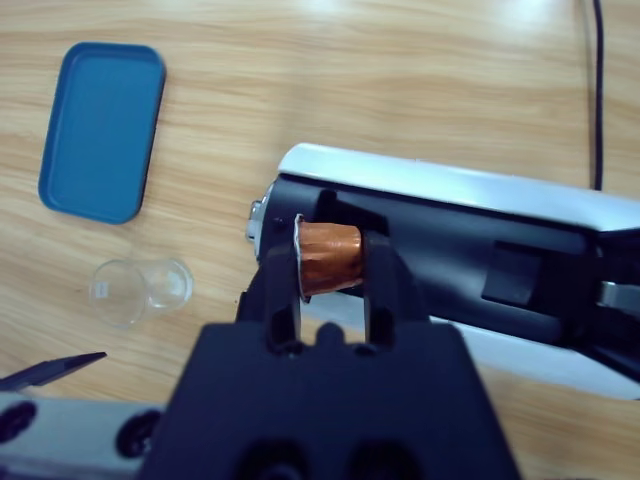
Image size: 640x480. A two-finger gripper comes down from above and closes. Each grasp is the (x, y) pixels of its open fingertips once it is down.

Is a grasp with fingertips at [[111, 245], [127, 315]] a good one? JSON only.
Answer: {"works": false, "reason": "slips"}

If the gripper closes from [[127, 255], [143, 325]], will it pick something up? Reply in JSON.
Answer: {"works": true}

